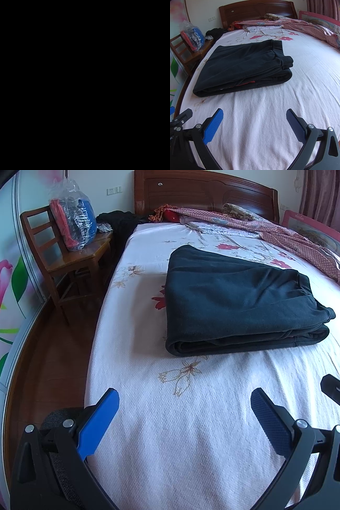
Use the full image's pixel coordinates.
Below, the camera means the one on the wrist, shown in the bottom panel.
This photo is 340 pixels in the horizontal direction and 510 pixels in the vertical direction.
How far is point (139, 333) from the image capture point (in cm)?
23.8

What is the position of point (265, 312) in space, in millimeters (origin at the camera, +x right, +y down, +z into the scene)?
(125, -38, 184)

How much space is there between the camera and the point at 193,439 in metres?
0.139

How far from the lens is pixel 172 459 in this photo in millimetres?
128

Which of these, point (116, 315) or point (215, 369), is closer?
point (215, 369)

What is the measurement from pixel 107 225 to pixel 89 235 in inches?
16.63

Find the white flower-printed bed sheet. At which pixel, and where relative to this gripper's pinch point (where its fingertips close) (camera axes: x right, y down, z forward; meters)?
(184,432), offset (0.003, 0.053, 0.017)

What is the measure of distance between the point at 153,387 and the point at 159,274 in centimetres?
27.9

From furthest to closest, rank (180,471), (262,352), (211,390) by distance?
(262,352) → (211,390) → (180,471)

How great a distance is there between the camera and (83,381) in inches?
29.74

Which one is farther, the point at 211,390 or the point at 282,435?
the point at 211,390

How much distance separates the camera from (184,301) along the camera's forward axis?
210 millimetres

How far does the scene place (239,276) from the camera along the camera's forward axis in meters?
0.267

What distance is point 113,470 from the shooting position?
117 millimetres

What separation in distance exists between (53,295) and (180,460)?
1.077 metres

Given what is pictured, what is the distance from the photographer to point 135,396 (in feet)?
0.564

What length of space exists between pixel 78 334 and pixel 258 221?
1.604 meters

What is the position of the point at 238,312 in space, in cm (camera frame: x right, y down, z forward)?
(8.5, -3.5, 18.9)
